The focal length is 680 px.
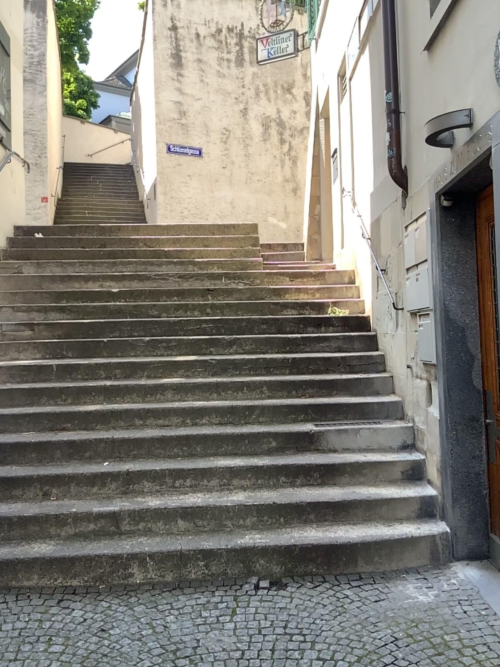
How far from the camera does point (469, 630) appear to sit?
10.1ft

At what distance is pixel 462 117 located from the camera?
3.38 metres

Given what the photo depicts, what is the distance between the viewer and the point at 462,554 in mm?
3982

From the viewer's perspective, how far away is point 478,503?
398 centimetres

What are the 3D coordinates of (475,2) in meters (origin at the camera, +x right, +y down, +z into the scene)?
(1.06, -1.56, 3.17)

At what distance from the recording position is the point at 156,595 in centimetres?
361

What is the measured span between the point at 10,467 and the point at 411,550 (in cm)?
259

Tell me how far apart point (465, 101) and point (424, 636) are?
254 centimetres

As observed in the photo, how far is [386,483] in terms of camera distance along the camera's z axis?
4.36 meters

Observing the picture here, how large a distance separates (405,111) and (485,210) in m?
1.49

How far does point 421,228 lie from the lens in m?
4.41

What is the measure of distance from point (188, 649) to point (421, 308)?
2.58 metres

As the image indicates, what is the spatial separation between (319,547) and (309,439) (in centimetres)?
106

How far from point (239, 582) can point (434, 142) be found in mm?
2720

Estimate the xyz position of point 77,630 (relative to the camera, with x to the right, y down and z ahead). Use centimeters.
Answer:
(-82, 140, 325)

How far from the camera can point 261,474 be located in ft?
14.9

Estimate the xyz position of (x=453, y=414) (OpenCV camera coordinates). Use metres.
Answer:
(1.20, 0.47, 4.00)

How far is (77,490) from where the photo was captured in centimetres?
435
